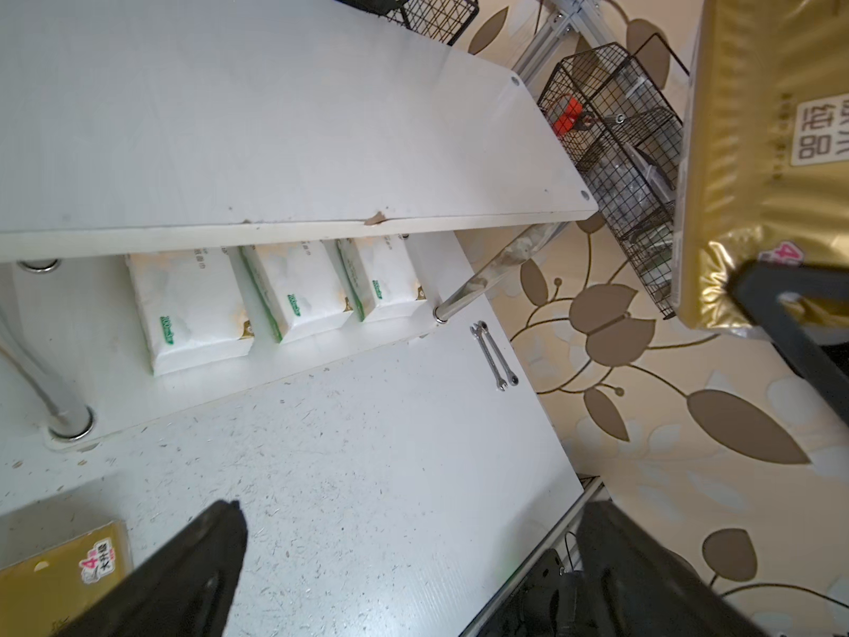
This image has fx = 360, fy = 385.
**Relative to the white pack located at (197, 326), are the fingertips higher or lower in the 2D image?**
lower

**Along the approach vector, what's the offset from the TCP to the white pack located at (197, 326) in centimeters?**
23.7 cm

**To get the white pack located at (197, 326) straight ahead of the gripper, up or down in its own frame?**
down

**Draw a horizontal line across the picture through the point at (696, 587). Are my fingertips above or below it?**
above

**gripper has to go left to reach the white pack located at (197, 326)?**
yes

